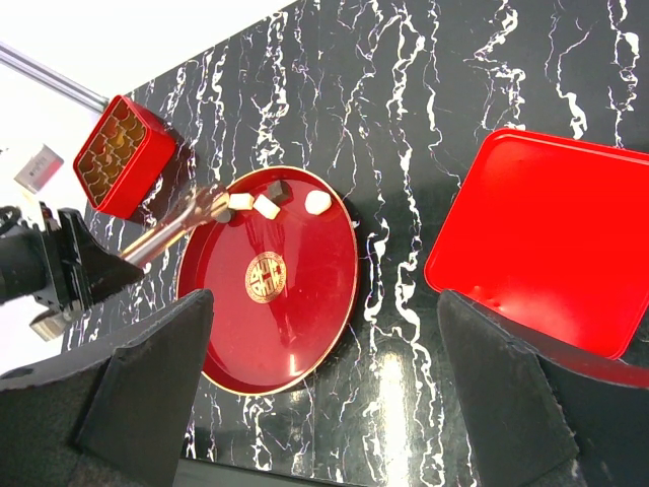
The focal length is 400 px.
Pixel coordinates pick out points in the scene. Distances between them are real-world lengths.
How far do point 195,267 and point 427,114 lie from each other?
1.308 feet

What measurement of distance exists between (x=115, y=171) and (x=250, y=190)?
1.170ft

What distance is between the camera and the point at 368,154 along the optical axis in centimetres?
50.6

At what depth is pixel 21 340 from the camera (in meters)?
0.759

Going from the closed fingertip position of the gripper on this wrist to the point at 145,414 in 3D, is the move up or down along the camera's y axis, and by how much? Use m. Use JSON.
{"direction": "down", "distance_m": 0.021}

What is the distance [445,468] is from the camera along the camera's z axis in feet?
1.232

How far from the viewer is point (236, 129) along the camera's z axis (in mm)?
651

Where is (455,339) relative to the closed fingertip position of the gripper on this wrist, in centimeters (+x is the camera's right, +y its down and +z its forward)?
(4.4, 1.1, -1.9)

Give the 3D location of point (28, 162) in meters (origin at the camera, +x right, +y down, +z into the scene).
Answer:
(-0.251, -0.071, 0.328)

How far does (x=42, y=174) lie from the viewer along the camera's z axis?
13.35 inches

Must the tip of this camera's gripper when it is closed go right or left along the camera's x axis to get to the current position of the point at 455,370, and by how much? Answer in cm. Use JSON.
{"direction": "right", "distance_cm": 4.4}

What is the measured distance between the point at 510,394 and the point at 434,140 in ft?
1.354

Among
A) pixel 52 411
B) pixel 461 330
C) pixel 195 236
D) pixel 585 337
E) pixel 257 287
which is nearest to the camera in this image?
pixel 52 411

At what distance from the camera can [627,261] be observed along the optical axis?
33.9 centimetres

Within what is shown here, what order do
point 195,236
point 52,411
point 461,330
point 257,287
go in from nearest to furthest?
point 52,411 → point 461,330 → point 257,287 → point 195,236

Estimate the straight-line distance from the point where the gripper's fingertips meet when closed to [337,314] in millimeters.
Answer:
324

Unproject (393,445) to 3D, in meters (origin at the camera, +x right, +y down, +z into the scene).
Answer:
(0.067, 0.203, 0.405)

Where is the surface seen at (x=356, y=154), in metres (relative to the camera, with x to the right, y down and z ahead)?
(0.036, -0.121, 0.516)

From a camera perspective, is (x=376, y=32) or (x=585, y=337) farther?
(x=376, y=32)

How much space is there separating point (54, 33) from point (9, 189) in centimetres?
62.9

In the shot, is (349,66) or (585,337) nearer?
(585,337)

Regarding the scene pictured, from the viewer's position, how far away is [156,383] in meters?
0.101

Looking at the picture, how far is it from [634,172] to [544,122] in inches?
3.81

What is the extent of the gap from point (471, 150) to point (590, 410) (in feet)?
1.357

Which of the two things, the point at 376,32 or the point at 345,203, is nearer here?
the point at 345,203

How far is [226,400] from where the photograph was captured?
0.530m

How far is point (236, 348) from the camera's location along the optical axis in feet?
1.759
